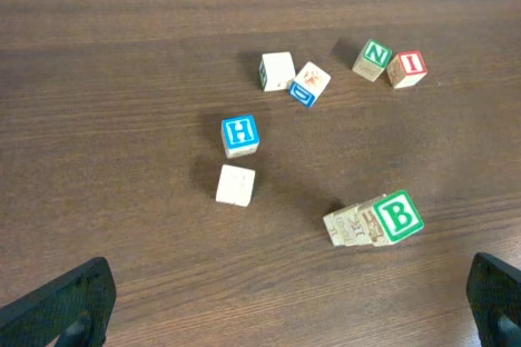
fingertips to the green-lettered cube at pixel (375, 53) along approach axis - 34.4 cm.
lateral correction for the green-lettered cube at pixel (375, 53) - Right.
